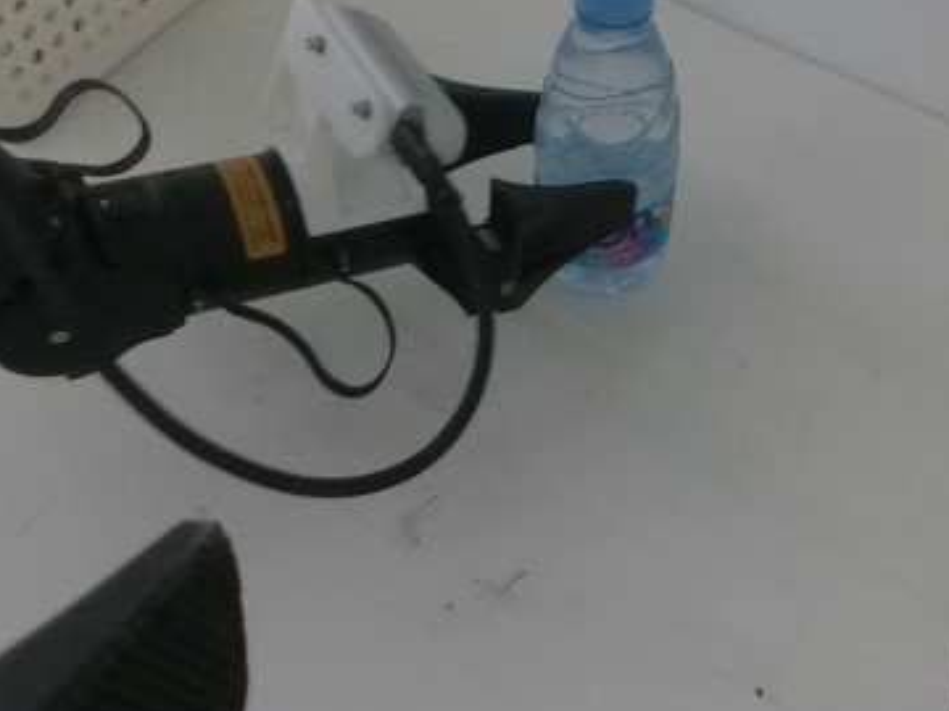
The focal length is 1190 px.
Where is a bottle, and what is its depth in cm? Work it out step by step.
Pixel: (607, 122)
Edges: (536, 121), (678, 121)
Span in pixels = 678 - 536 = 142 px
Real span ≈ 6.0 cm
Depth = focal length · real span / span in pixels = 1190 · 6.0 / 142 = 50.3 cm
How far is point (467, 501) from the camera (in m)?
0.493
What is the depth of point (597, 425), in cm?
51.9
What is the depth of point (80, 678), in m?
0.085
